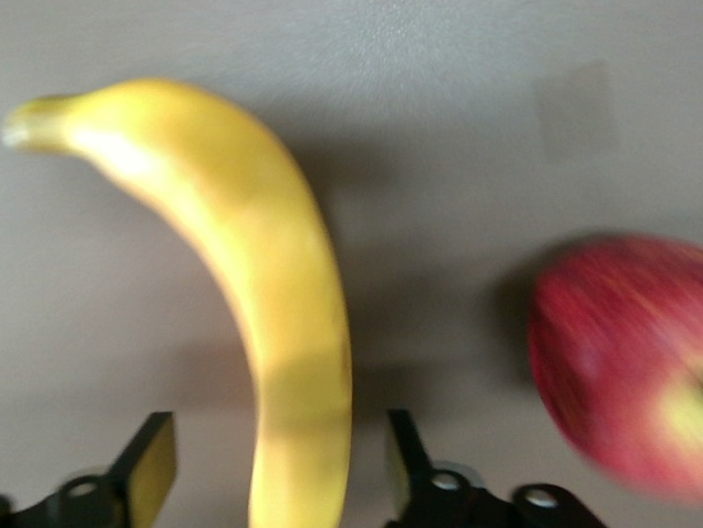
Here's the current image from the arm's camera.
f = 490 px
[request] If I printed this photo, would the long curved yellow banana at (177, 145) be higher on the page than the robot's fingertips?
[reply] yes
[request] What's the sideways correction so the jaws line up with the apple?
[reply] 8.6cm to the right
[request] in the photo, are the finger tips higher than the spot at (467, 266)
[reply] no
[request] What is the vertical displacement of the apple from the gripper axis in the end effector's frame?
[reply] 4.4cm up
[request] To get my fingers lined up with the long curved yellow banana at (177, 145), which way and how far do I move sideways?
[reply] 2.6cm to the left
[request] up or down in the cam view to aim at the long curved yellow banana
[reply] up
